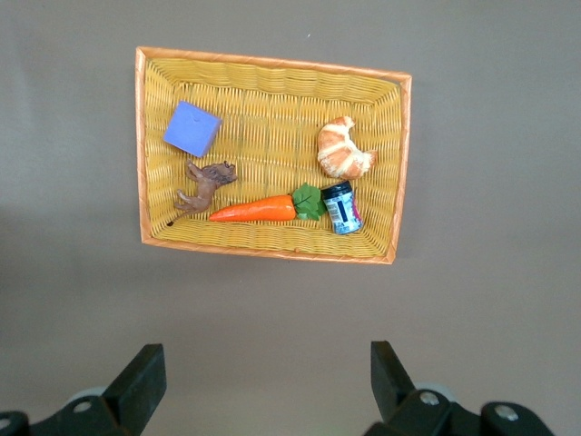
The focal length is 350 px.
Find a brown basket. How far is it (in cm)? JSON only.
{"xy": [273, 104], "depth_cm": 55.8}
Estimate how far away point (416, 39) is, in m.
0.55
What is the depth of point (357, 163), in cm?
53.7
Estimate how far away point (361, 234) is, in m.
0.59
